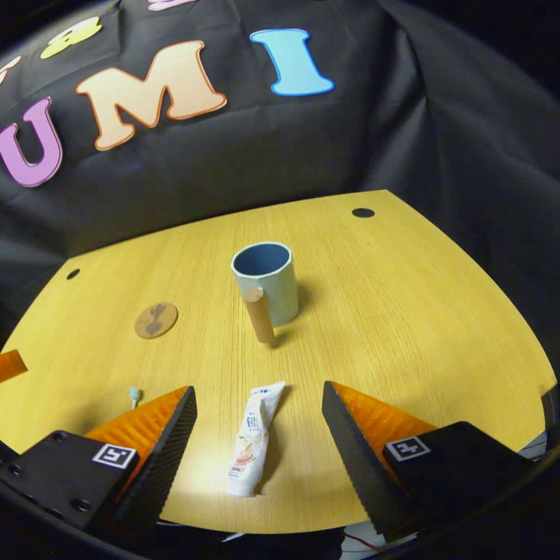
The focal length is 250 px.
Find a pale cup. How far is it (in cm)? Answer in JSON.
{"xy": [266, 281], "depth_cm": 28.4}
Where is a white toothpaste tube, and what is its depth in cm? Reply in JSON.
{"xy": [251, 438], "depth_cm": 20.1}
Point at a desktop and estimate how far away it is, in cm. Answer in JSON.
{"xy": [421, 323], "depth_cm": 27.7}
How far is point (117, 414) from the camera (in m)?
0.258
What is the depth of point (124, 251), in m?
0.645
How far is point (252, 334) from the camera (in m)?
0.334
